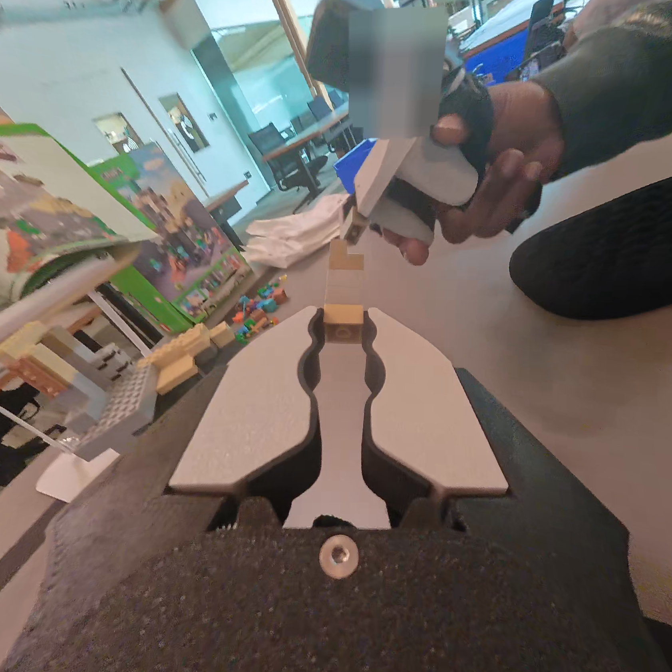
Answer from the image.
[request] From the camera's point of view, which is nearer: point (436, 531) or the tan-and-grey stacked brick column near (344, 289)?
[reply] Looks like point (436, 531).
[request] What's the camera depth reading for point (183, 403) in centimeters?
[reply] The camera is 8.1 cm from point (183, 403).
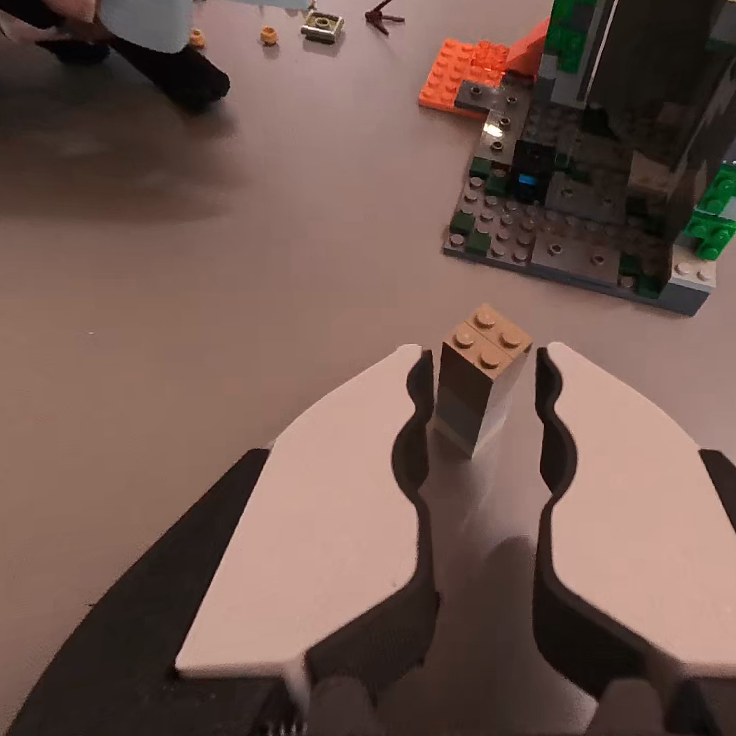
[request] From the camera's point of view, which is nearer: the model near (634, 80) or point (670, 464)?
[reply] Looks like point (670, 464).
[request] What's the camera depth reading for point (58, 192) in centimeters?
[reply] The camera is 23.1 cm from point (58, 192).
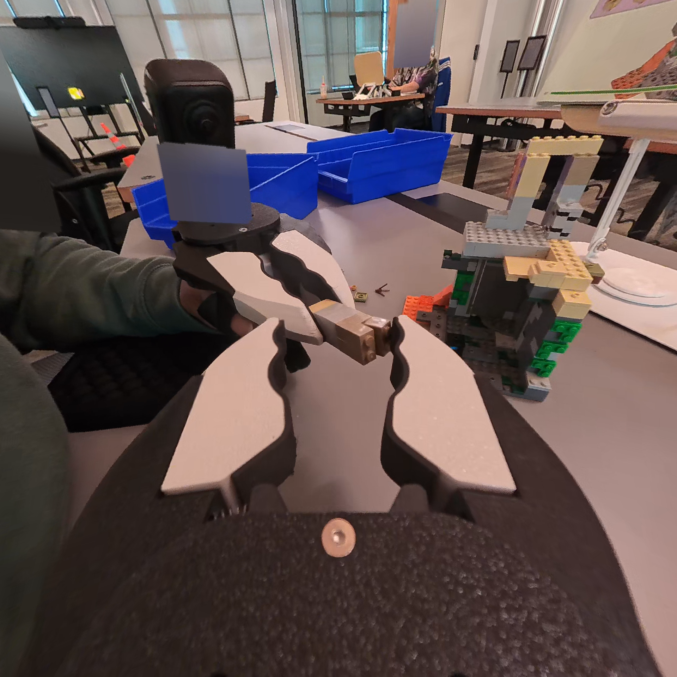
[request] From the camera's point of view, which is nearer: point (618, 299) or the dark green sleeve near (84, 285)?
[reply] Looks like the dark green sleeve near (84, 285).
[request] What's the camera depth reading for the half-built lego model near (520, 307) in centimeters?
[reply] The camera is 27.6 cm from the half-built lego model near (520, 307).
